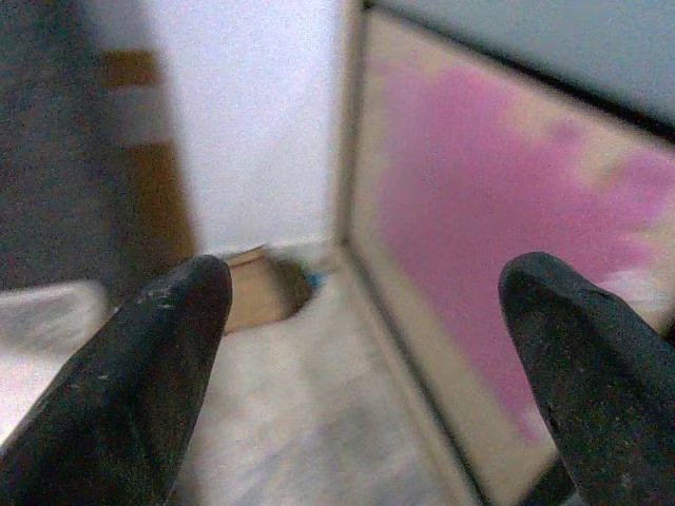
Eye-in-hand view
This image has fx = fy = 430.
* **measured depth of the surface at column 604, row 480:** 0.066 m.
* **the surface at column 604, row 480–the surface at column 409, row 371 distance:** 0.878 m.
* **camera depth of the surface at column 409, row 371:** 0.911 m.
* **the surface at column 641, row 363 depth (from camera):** 0.061 m.
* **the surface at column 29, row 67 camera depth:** 0.465 m.
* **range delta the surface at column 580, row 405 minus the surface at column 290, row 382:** -0.923 m.
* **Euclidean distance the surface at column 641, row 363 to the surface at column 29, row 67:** 0.597 m.
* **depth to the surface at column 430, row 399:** 0.845 m.
